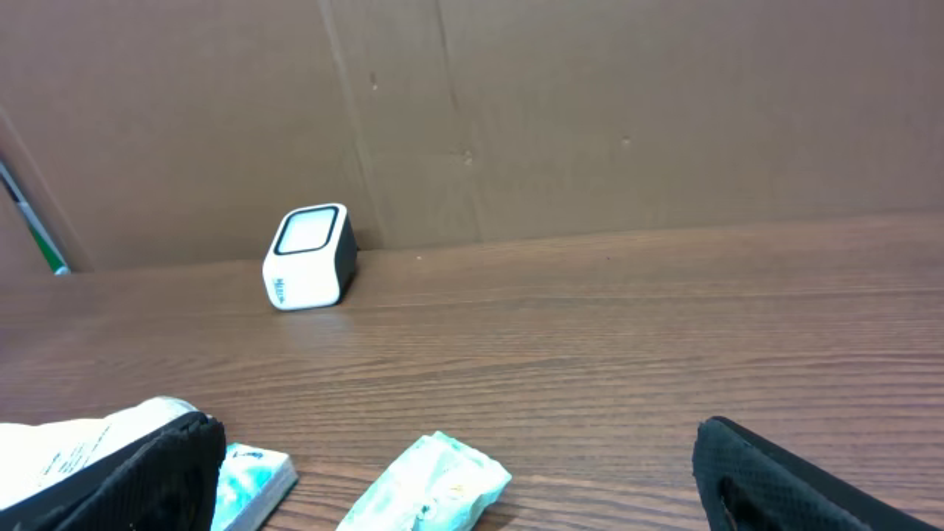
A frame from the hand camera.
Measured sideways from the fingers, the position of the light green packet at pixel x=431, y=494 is 2cm left.
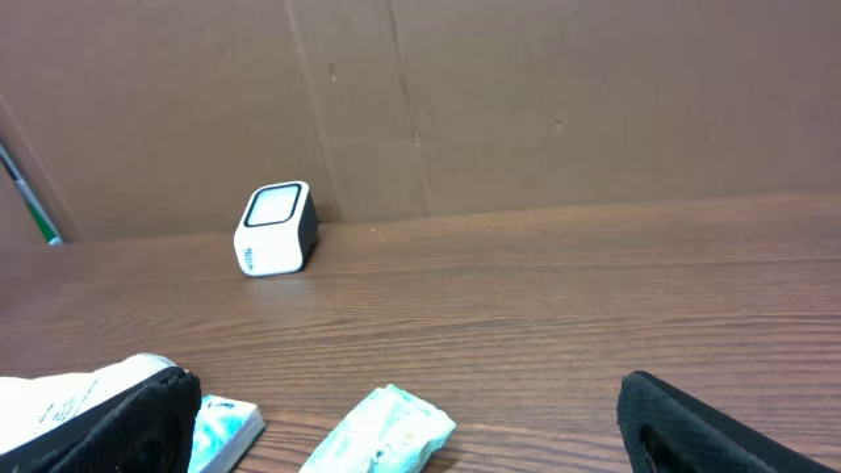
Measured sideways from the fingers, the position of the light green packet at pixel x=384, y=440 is 2cm left.
